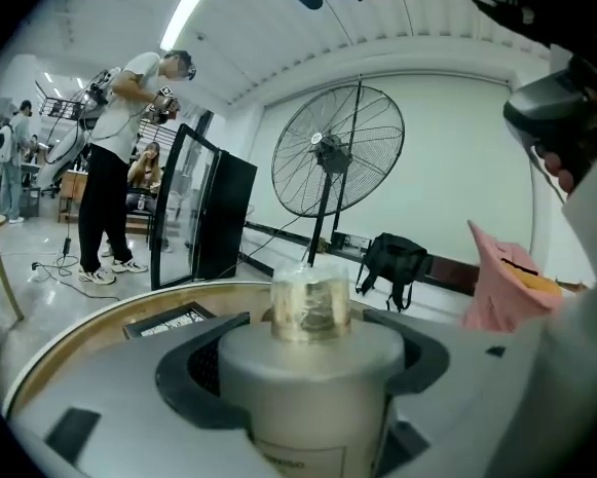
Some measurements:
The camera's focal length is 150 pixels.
**Checking: how far is the spot at pixel column 335, row 235 from my camera right now? Use m. Roughly is fine. Digits only.**
1.6

**What's the distance to the spot at pixel column 416, row 210 from the camera position? Use m. Roughly is fine. Digits only.**
1.1

**If I'm looking through this camera, how far away is the spot at pixel column 254, row 122? Use m. Roughly is fine. Digits only.**
2.4

